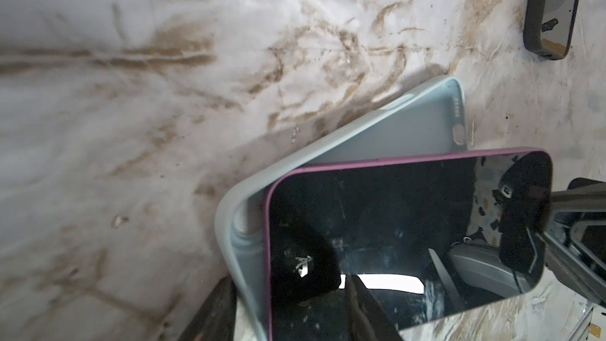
(1) Considering only up and down in the image, which one takes the gripper away from the pale case at x=406, y=125?
Solution: Down.
(2) Should the gripper move right or left so that it ends up farther from the pale case at x=406, y=125?
Solution: Left.
(3) Lateral avoidance of the purple phone at x=406, y=241: which direction should the gripper move?
Solution: Left.
(4) To bring the pale case at x=406, y=125 over to the purple phone at x=406, y=241, does the robot need to move it down or up in the image?
Solution: Down.
